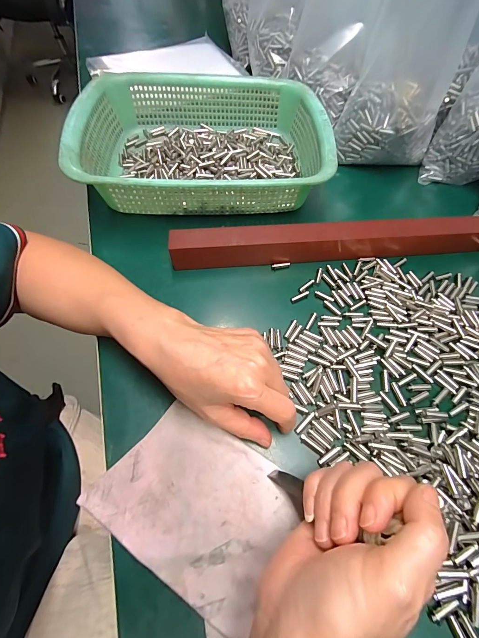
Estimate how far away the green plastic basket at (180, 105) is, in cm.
38.8
